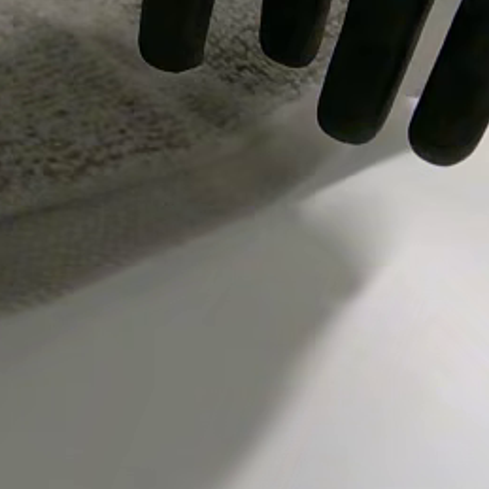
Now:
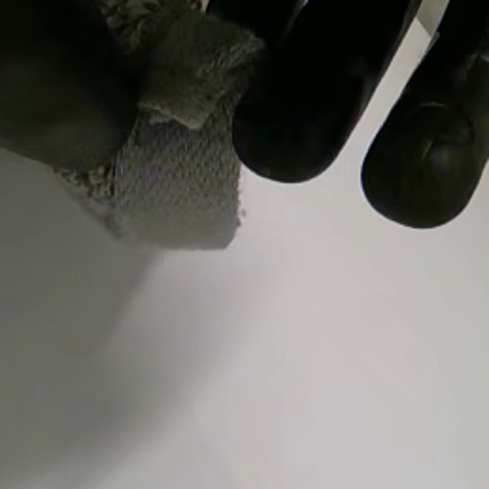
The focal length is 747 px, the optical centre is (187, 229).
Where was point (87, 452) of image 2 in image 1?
out of view
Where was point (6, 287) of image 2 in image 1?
out of view
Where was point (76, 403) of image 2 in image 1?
out of view
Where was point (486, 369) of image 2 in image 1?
out of view
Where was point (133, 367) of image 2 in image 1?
out of view
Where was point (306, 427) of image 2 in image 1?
out of view
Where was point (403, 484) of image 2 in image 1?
out of view
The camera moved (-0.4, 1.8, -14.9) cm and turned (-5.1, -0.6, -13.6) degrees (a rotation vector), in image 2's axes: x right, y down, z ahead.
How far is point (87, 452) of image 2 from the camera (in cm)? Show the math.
In image 1: out of view, so can't triangulate
Depth by eye ≈ 18.7 cm
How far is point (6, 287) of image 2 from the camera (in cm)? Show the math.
In image 1: out of view, so can't triangulate
Depth by eye ≈ 19.6 cm
